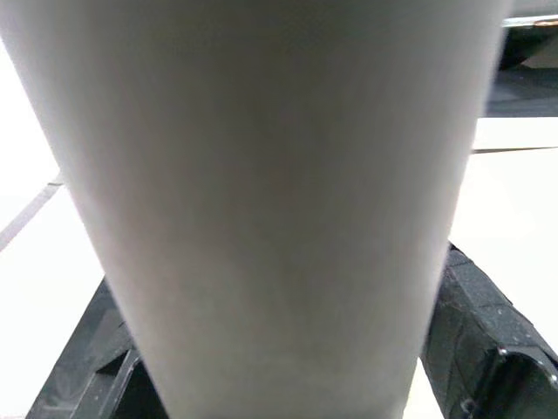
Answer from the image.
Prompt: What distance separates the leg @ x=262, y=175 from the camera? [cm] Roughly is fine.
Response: 4

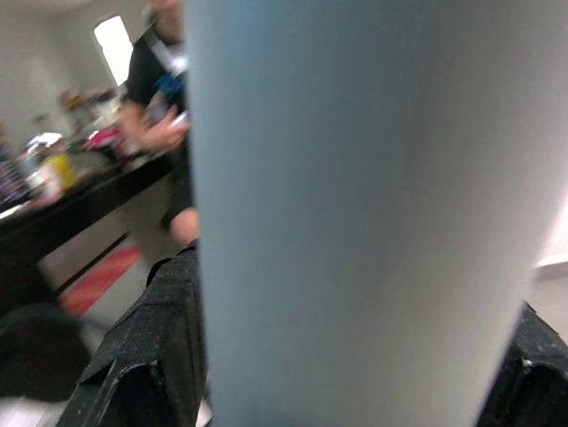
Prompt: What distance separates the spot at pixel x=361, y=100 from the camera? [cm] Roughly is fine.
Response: 4

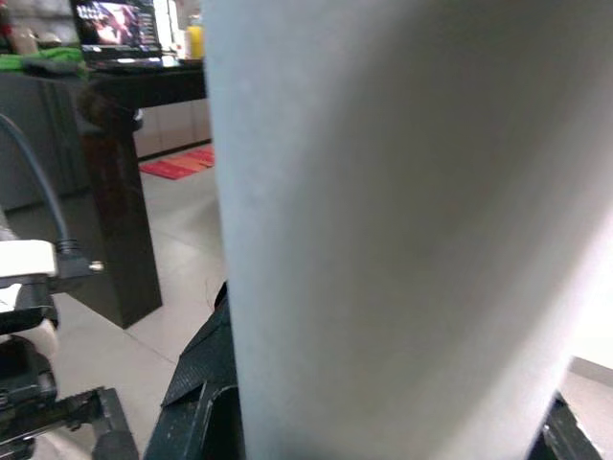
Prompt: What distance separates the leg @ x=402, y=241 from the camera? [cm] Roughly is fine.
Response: 4

